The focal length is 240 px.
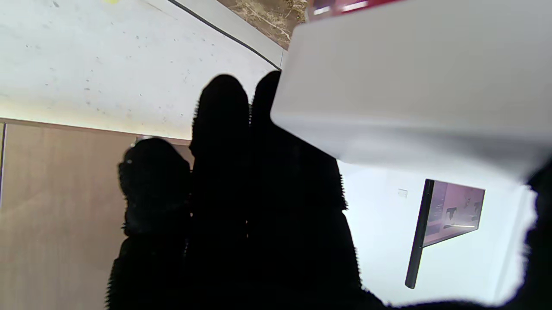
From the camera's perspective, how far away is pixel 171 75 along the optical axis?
23.57 inches

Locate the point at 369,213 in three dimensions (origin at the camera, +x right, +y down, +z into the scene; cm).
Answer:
(86.7, 51.2, 201.2)

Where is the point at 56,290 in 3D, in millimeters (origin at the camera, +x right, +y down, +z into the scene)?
(-409, 266, 447)

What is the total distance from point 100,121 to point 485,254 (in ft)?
7.00

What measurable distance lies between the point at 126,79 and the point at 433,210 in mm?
876

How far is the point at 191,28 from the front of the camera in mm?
608

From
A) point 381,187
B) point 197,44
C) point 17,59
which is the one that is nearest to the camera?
point 17,59

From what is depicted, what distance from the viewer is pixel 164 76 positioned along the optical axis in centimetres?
58.8

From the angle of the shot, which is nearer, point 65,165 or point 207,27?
point 65,165

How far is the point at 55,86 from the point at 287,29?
0.54 meters

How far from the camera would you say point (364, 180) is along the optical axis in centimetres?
216.4

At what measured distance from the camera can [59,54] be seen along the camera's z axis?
1.416ft

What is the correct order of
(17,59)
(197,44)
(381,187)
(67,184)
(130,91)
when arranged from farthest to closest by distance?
1. (381,187)
2. (197,44)
3. (130,91)
4. (67,184)
5. (17,59)

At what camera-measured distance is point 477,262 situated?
1.50 metres

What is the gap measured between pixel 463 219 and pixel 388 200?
1341 millimetres

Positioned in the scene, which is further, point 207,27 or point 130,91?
point 207,27

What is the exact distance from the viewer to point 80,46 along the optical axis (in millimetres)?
454

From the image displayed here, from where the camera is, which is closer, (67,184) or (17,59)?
(17,59)

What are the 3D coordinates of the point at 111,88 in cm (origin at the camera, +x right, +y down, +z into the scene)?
(-33.8, -14.3, 50.7)

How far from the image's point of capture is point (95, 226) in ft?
1.65

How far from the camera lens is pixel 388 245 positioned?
6.035 feet

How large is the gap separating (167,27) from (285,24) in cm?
29.5

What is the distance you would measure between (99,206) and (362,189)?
2025 millimetres
